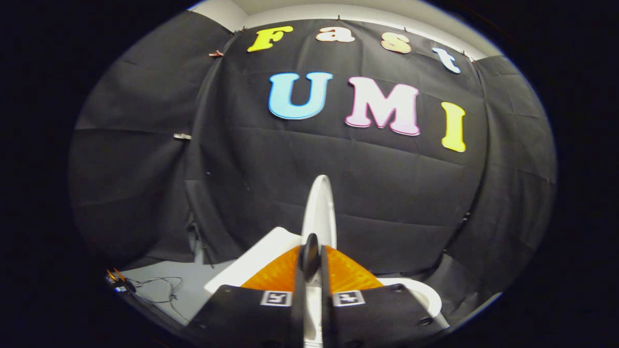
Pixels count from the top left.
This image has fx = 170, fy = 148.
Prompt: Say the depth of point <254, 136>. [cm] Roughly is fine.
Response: 79 cm

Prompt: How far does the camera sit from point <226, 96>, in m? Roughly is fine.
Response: 0.81 m

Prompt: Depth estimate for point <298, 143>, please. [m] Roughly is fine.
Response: 0.75 m

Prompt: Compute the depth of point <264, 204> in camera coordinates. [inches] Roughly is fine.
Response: 32 in

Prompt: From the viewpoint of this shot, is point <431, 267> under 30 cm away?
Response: no

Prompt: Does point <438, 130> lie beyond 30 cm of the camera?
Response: yes

